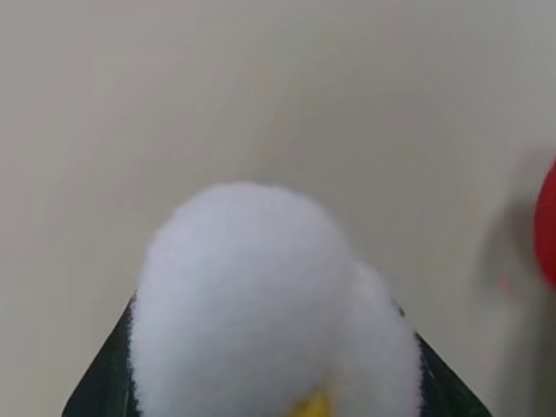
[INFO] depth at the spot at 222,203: 72 millimeters
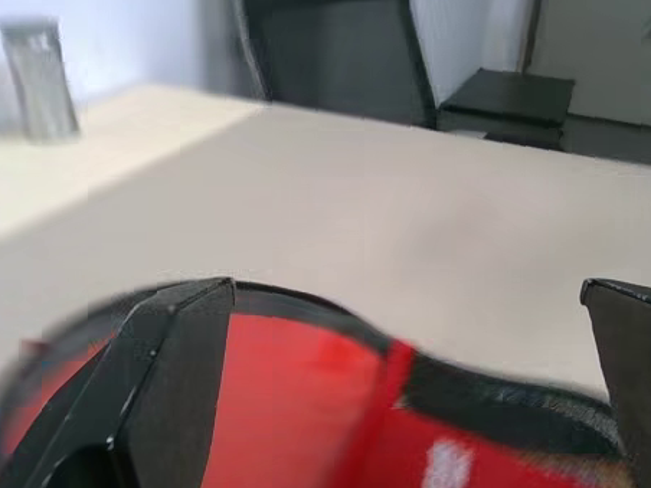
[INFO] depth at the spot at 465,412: 261 millimeters
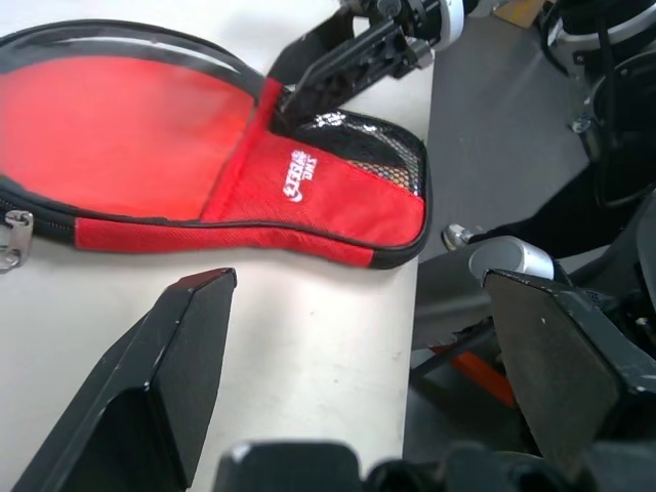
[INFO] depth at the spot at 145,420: 60 millimeters
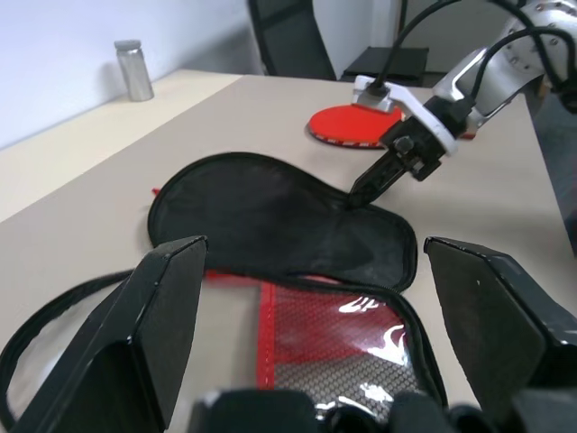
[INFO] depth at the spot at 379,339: 246 millimeters
